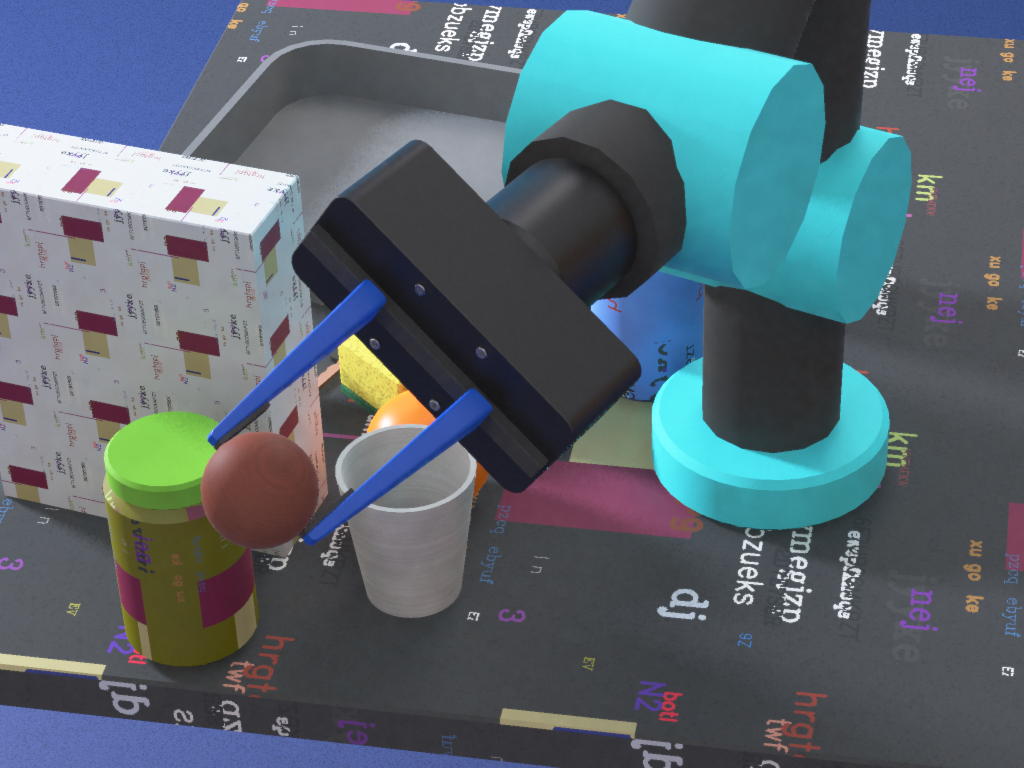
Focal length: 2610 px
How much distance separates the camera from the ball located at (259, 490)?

0.93 m

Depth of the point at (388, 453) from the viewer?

1.37 m

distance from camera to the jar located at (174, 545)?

1.28 m

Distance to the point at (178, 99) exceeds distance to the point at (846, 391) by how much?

1.61 m

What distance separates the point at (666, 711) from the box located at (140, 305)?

0.34 m

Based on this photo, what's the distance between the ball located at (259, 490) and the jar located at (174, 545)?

0.37 m

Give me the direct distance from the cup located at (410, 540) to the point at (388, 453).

0.06 m

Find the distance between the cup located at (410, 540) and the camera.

1.32 m

